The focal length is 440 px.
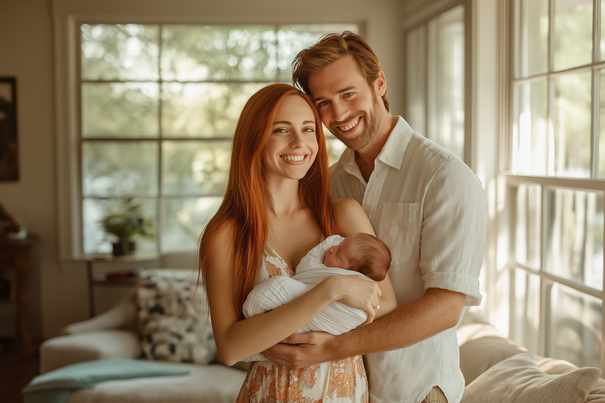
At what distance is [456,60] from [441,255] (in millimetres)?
2238

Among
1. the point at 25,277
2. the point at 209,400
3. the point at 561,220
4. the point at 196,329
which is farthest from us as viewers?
the point at 25,277

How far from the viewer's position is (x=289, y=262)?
56.1 inches

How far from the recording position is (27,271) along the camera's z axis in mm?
4051

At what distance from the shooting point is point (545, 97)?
7.20 feet

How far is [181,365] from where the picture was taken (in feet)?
9.43

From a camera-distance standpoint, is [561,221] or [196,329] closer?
[561,221]

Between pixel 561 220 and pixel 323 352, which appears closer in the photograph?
pixel 323 352

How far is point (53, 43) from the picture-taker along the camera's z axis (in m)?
4.18

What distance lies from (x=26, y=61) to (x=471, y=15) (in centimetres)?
395

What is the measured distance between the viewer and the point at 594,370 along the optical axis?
1.37 meters

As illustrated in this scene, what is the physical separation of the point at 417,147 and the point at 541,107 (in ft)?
3.84

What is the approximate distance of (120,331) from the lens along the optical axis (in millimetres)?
3152

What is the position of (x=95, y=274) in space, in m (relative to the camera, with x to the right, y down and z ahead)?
(-2.01, 0.71, 4.31)

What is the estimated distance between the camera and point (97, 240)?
14.4ft

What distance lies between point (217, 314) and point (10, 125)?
404 cm

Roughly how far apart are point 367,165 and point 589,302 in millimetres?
1164

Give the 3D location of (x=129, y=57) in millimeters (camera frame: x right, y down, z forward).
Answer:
(-1661, -1386, 4277)

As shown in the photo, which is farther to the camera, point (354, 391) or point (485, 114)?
point (485, 114)

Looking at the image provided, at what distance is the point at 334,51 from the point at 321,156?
35 cm

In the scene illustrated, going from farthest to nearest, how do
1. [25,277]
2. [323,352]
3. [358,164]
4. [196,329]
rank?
[25,277], [196,329], [358,164], [323,352]

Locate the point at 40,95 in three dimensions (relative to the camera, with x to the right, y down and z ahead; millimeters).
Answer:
(-2496, -1005, 4230)

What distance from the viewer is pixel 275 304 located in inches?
47.8
